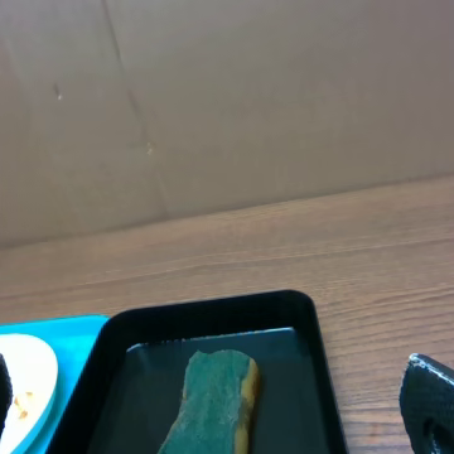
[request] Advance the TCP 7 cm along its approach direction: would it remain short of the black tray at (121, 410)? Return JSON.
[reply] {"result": true}
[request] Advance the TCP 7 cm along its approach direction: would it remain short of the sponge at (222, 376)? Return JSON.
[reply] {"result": true}
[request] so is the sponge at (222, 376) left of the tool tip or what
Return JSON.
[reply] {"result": false}
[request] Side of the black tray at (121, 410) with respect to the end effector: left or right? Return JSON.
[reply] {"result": "left"}
